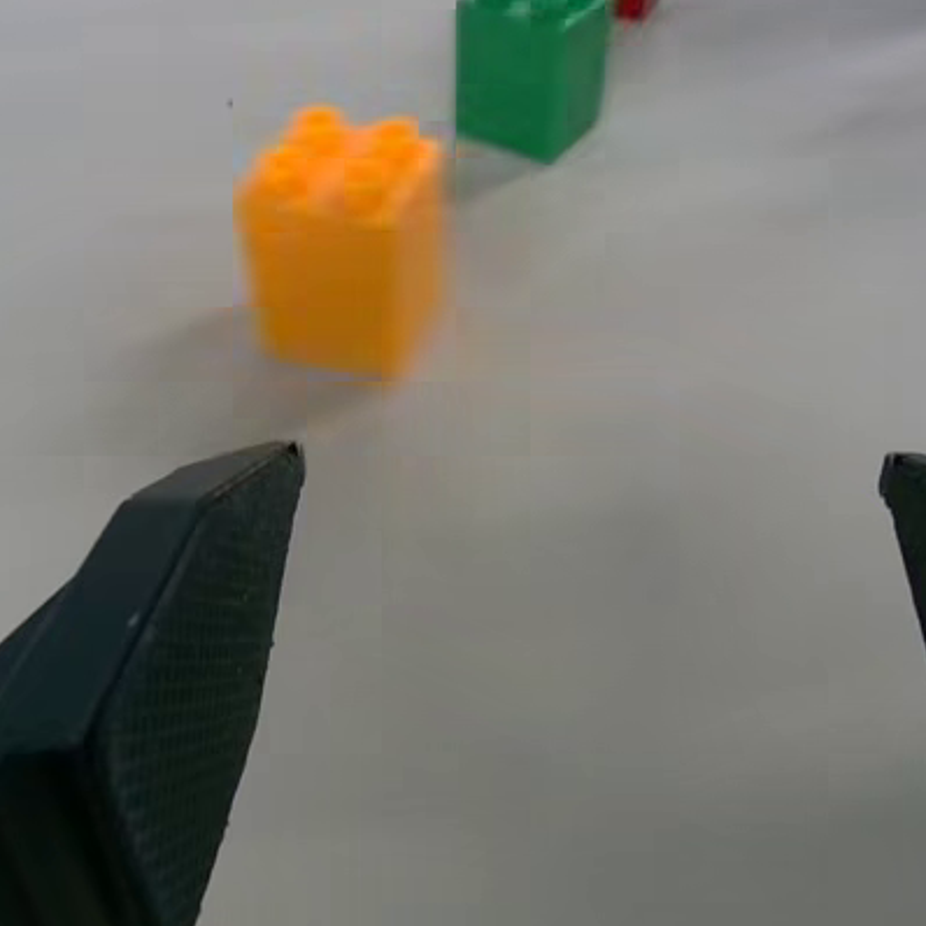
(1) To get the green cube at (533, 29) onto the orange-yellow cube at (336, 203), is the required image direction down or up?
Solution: Down.
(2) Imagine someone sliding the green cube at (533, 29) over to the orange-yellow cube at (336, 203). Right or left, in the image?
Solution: Left.
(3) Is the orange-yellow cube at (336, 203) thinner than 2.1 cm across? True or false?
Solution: False.
